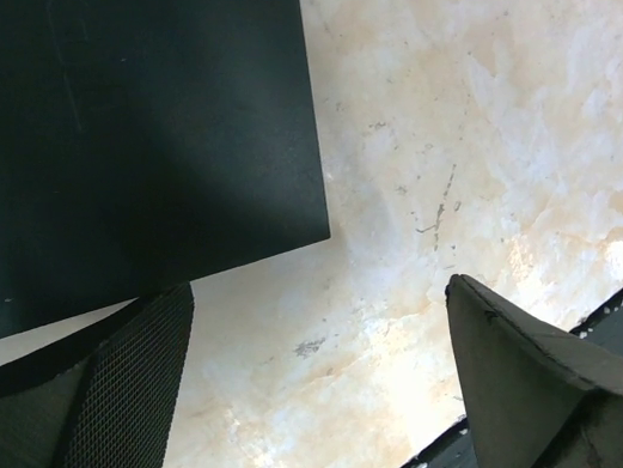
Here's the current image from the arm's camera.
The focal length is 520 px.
From the camera's point of view, is the spot at <585, 419> or the spot at <361, 175> farther away? Format: JSON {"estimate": "spot at <361, 175>"}
From the camera's point of view, is the spot at <136, 5> or the spot at <440, 351> farther away? Format: JSON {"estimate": "spot at <440, 351>"}
From the camera's point of view, is the spot at <217, 56> or the spot at <457, 347> farther away? Format: JSON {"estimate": "spot at <457, 347>"}
Determine whether the spot at <599, 178> is positioned at a distance of less than 20 inches from the camera. Format: JSON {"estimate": true}
